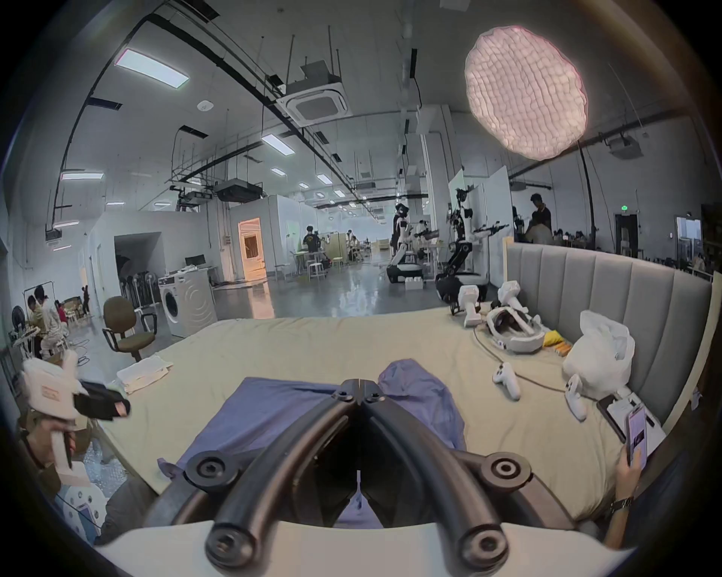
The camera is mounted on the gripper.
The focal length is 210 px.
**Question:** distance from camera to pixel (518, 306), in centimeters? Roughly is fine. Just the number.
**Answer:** 82

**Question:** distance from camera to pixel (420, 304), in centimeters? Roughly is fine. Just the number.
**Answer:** 281

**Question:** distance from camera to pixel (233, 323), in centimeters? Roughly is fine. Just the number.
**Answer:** 126

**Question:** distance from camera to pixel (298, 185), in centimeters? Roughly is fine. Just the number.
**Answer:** 740

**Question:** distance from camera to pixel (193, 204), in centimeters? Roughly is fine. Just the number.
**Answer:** 580

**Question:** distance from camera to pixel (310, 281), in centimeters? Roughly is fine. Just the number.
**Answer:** 549

